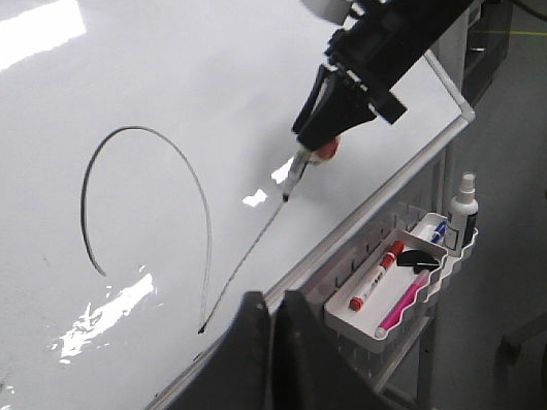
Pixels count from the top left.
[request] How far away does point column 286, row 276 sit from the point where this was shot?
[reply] ~19.0 inches
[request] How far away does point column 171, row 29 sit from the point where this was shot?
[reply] ~19.5 inches
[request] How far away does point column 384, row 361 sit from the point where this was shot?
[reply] ~35.6 inches
